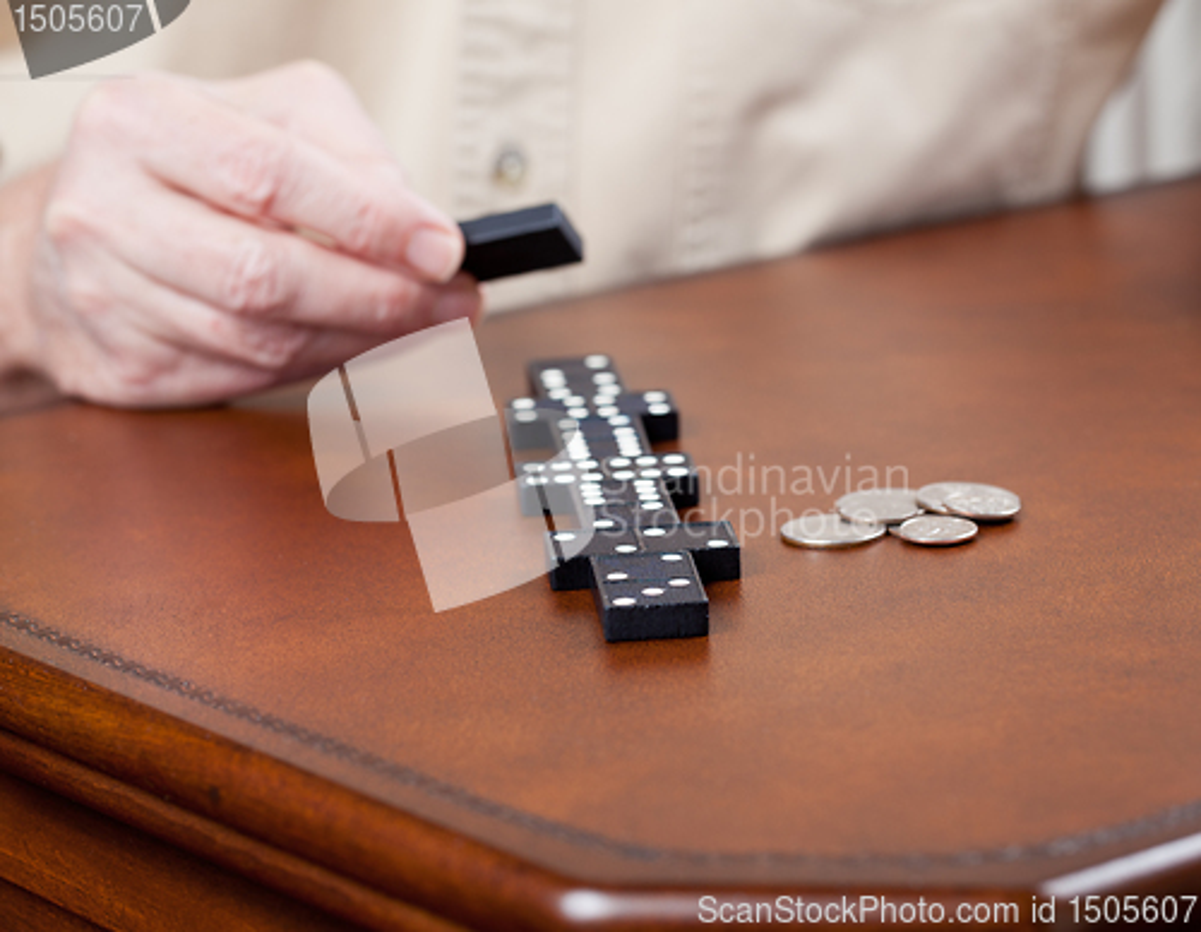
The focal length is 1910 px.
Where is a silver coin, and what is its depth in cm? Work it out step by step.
Location: (829, 532)
Endpoints: (781, 532), (882, 532)
Size in the image = 882 − 781 = 101 px
Real size ≈ 2.3 cm
Depth = focal length × real size / size in the image = 1910 × 2.3 / 101 = 43.5 cm
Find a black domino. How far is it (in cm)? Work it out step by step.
Location: (520, 243)
Endpoints: (464, 253), (577, 234)
Size in the image = √((577 − 464)² + (253 − 234)²) = 115 px
Real size ≈ 3.2 cm
Depth = focal length × real size / size in the image = 1910 × 3.2 / 115 = 53.1 cm
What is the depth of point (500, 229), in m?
0.530
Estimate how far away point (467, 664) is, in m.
0.389
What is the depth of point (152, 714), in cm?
37.7
